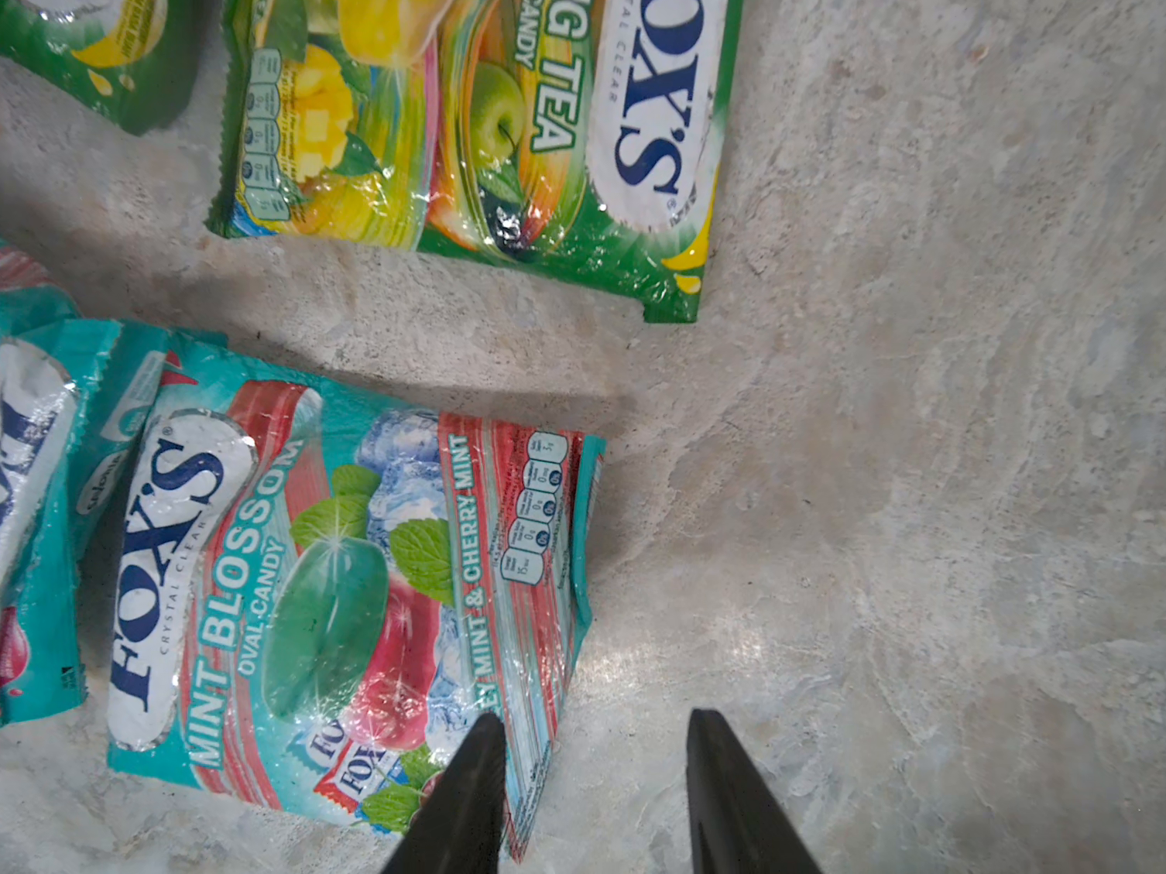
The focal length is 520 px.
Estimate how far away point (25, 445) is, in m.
0.144
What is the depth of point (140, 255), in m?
0.184
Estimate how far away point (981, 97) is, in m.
0.165
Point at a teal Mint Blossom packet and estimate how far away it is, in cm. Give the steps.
Position in the image: (330, 589)
Edge pixels: (123, 549), (575, 657)
Apparent span = sqrt((575 - 123)^2 + (657 - 549)^2) = 465 px
Real span ≈ 14.2 cm
Distance = focal length * real span / apparent span = 520 * 14.2 / 465 = 15.9 cm
